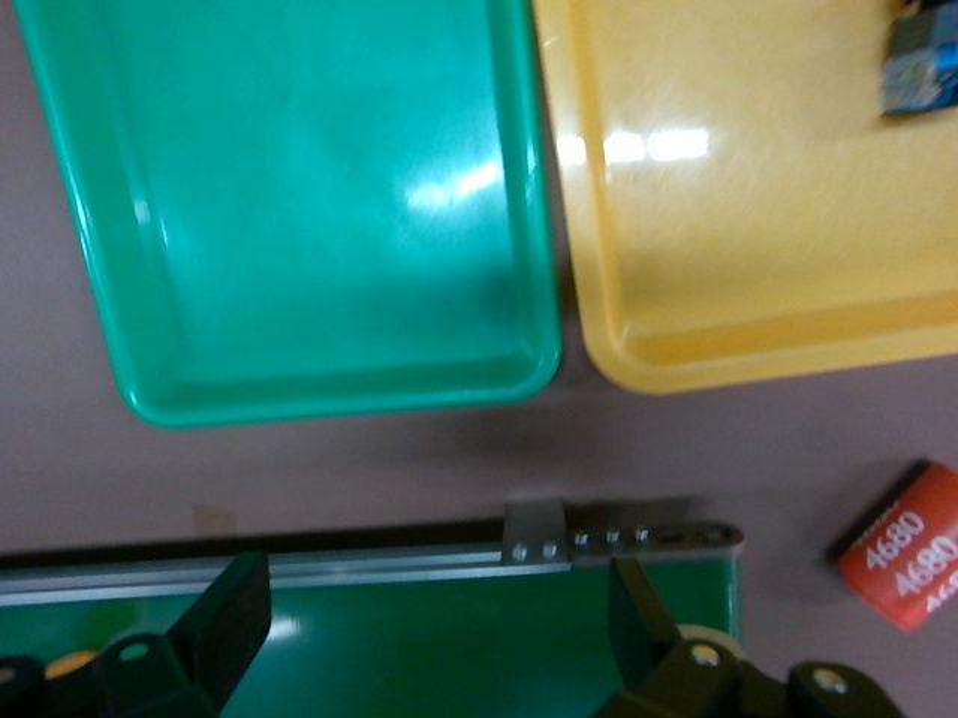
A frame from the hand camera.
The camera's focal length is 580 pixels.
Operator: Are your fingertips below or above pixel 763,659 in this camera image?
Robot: above
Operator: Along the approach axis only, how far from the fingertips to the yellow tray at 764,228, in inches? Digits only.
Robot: 5.6
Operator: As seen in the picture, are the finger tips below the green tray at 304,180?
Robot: yes
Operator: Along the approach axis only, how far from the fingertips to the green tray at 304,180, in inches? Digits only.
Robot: 6.6
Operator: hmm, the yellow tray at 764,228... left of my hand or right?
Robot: right
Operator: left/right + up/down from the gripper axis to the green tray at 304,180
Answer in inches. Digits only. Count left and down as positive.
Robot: [3.3, -5.5]
